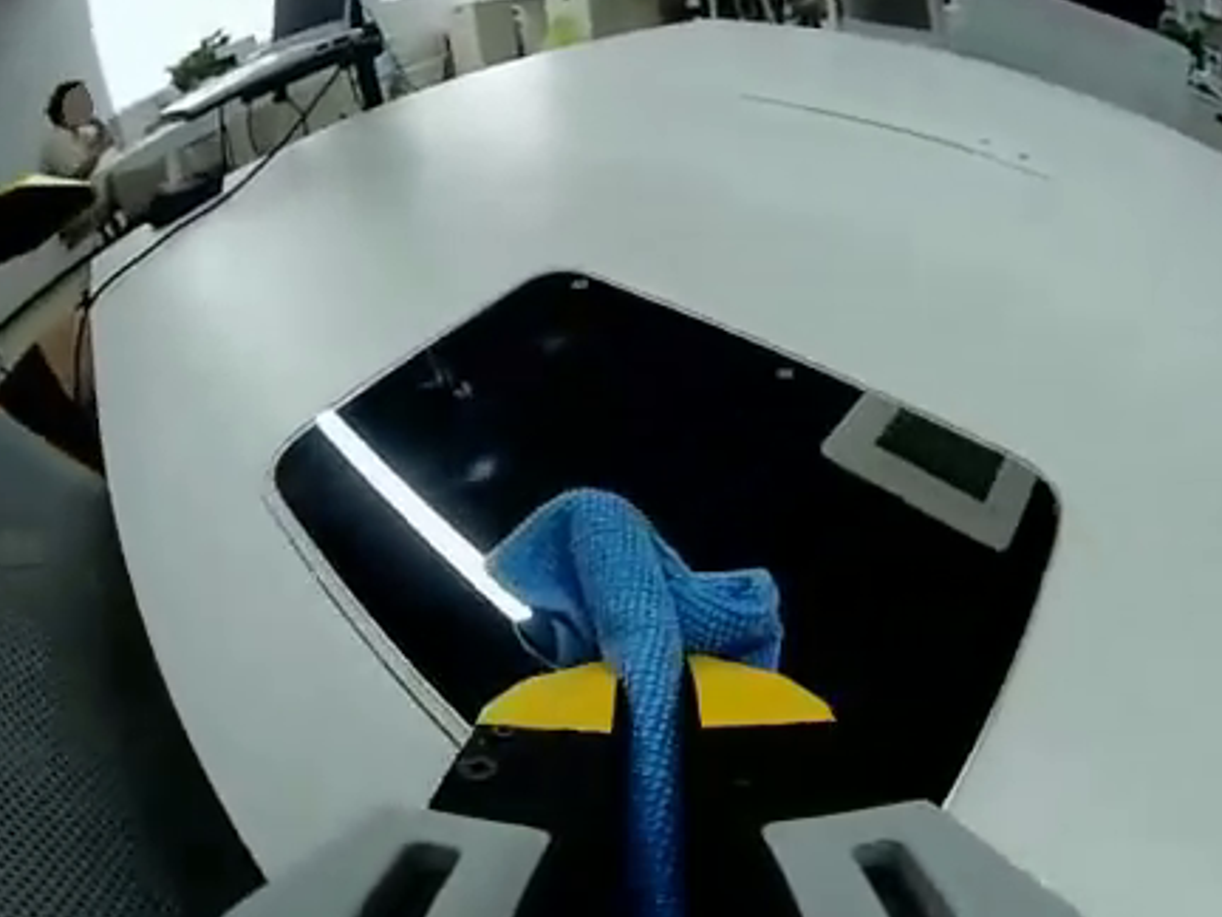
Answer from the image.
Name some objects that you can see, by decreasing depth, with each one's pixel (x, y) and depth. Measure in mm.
- green potted plant: [210, 58], 1913 mm
- black glass bathroom scale: [906, 553], 141 mm

